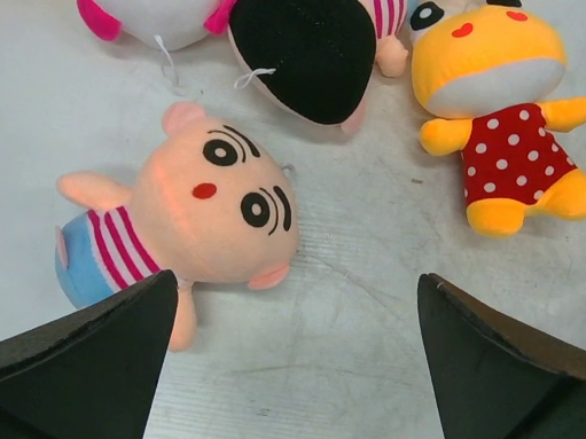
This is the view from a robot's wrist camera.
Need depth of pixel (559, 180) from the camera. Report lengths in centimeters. 33.6
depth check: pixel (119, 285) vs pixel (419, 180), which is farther pixel (419, 180)
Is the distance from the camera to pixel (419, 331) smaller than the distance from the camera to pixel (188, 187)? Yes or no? no
